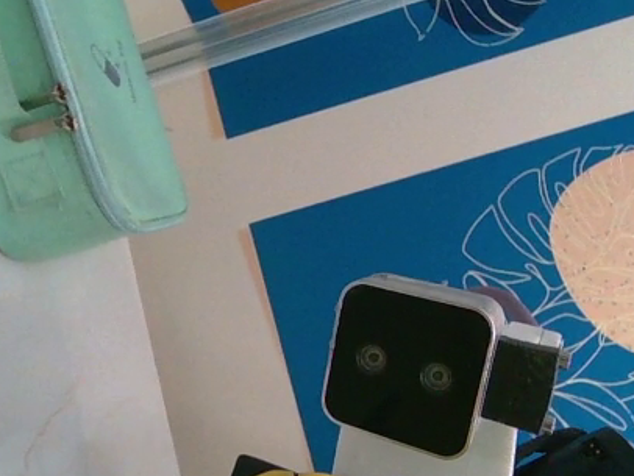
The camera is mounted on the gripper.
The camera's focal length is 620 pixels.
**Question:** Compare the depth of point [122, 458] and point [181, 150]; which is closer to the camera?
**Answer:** point [122, 458]

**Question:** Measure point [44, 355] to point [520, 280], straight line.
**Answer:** around 19.7 inches

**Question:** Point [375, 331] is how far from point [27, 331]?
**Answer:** around 12.3 inches

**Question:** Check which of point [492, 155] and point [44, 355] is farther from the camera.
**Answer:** point [492, 155]

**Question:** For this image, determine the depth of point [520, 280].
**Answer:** around 27.2 inches

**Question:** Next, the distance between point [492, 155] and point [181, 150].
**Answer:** around 14.5 inches

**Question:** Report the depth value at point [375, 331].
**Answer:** around 6.4 inches

